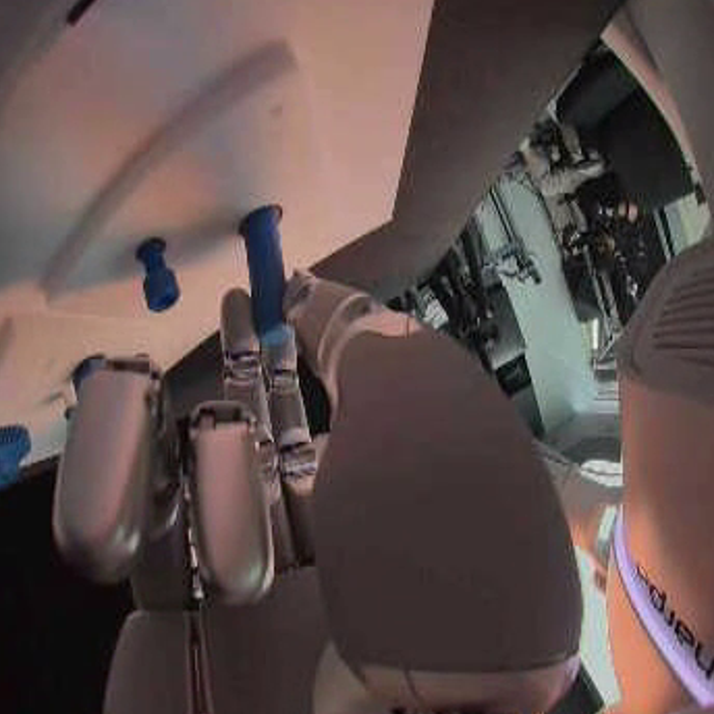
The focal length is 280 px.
> From the camera's point of view, is the surface at (463, 326) more than 1000 mm away? Return a boolean.
false
> depth of the shorter blue peg at (158, 277)
In mm, please. Number only.
85
> which one closer to camera, the surface at (451, 117) or the surface at (573, 364)?
surface at (451, 117)
> What's the camera depth reading for the long blue peg at (266, 266)? In mm, please. Number only.
114
> I want to know how far the surface at (102, 239) is from the camera. In mm, please. Number only.
68
> Between the long blue peg at (266, 266) and the shorter blue peg at (158, 277), what's the distance? In mm, please. Number only.
44
> what depth is the surface at (189, 210) at
In mm, please. Number only.
88
